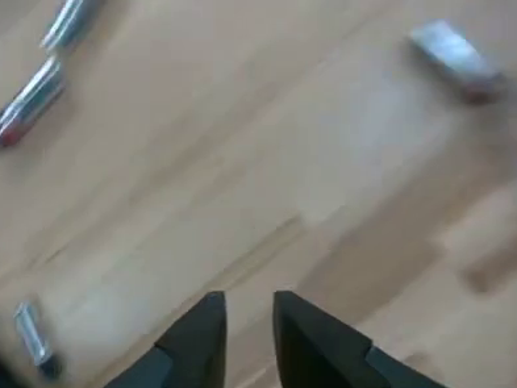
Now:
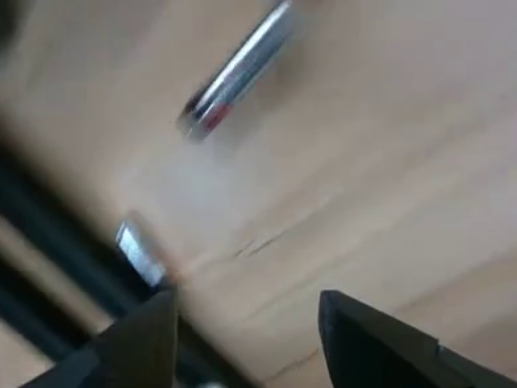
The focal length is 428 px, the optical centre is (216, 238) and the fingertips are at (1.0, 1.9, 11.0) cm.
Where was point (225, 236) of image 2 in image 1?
[18, 247]
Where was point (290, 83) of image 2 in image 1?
[66, 117]
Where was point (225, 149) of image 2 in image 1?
[18, 165]
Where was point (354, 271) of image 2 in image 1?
[126, 281]
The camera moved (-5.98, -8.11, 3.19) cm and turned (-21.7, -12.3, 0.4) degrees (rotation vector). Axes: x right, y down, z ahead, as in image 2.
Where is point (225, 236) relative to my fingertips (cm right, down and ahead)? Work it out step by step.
Same point in image 1: (18, 247)
Lens distortion: small
With the camera's turn undone = (18, 247) rotated by (21.7, 12.3, -0.4) degrees = (113, 84)
Parallax in y = 84 - 236 = -152 px
Pixels from centre = 84 - 238 = -154 px
Depth = (focal length * move down - pixels from centre * move ahead) / parallax = (428 * (-8.11) - (-154) * 3.19) / (-152) = (-3471.08 - (-491.26)) / (-152) = -2979.82 / (-152) = 19.6 cm
Right of the camera = (x - centre x) * depth / focal length = (225 - 216) * 19.6 / 428 = 0.4 cm
Down from the camera = (y - centre y) * depth / focal length = (236 - 238) * 19.6 / 428 = -0.1 cm
Offset = (right, down, depth) - fingertips = (0.4, -0.1, 19.6) - (1.0, 1.9, 11.0) = (-0.6, -2.0, 8.6) cm
Would closing now pinch that exact spot? no
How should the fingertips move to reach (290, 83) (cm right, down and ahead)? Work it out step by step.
Same point in image 1: (66, 117)
Lens distortion: small
With the camera's turn undone = (66, 117) rotated by (21.7, 12.3, -0.4) degrees = (143, -75)
Parallax in y = -75 - 83 = -158 px
Pixels from centre = -75 - 238 = -313 px
Depth = (focal length * move down - pixels from centre * move ahead) / parallax = (428 * (-8.11) - (-313) * 3.19) / (-158) = (-3471.08 - (-998.47)) / (-158) = -2472.61 / (-158) = 15.6 cm
Right of the camera = (x - centre x) * depth / focal length = (290 - 216) * 15.6 / 428 = 2.7 cm
Down from the camera = (y - centre y) * depth / focal length = (83 - 238) * 15.6 / 428 = -5.6 cm
Offset = (right, down, depth) - fingertips = (2.7, -5.6, 15.6) - (1.0, 1.9, 11.0) = (1.7, -7.5, 4.6) cm
Would closing now pinch that exact spot? no
